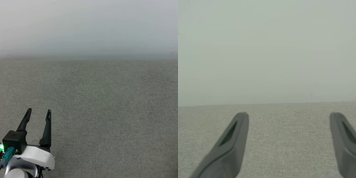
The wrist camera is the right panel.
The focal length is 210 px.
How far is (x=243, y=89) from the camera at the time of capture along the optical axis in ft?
2.169

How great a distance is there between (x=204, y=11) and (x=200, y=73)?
0.617 ft

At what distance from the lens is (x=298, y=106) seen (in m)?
0.449

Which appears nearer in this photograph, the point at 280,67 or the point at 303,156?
the point at 303,156

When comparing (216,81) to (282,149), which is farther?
(216,81)

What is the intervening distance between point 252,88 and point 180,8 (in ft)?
0.967

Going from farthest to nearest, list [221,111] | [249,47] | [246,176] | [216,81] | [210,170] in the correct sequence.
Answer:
[216,81] → [249,47] → [221,111] → [246,176] → [210,170]

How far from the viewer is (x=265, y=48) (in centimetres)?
59.2

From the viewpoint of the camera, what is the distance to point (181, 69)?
0.678m

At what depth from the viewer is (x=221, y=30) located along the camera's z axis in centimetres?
59.8

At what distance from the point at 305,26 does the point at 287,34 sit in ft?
0.169

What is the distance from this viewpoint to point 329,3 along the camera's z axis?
515mm

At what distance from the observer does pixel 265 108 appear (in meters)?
0.462

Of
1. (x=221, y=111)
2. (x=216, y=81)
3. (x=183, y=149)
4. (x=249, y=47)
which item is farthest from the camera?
(x=216, y=81)

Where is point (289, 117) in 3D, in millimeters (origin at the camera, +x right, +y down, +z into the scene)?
(45, 57, 405)

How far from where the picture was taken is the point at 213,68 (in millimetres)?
652

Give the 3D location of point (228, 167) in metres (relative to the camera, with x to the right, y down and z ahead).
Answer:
(-0.015, 0.032, 0.082)

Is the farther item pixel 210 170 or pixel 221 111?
pixel 221 111

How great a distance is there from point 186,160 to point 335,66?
0.443 meters

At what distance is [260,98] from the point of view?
660 mm

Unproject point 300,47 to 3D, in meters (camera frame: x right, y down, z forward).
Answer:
(0.093, -0.116, 0.570)

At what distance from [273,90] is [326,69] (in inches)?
6.77

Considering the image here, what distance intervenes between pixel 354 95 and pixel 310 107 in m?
0.233
